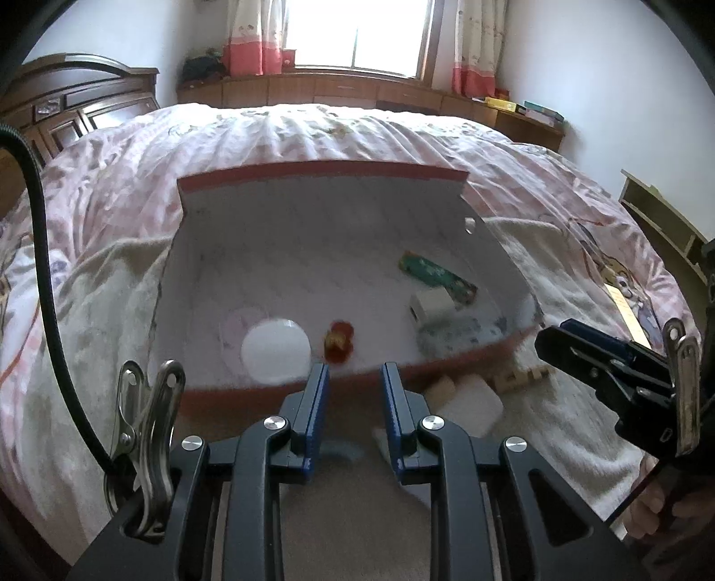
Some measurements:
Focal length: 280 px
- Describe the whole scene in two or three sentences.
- An open box with a pale interior and reddish edges sits on a bed, holding a few small items. Dark gripper jaws reach in from the bottom of the view, and another dark gripper is at the right near a person's fingers. Behind the bed are a bright window with curtains and a long wooden cabinet.
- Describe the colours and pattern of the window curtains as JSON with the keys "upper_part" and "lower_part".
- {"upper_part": "pale cream with a faint print", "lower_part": "red or pink band"}
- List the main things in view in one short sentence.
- There is an open box of small items, a bed with a wooden headboard, a window with curtains, a wooden cabinet, a black cable, metal clips and dark grippers.
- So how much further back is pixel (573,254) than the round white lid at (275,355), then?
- 19.9 cm
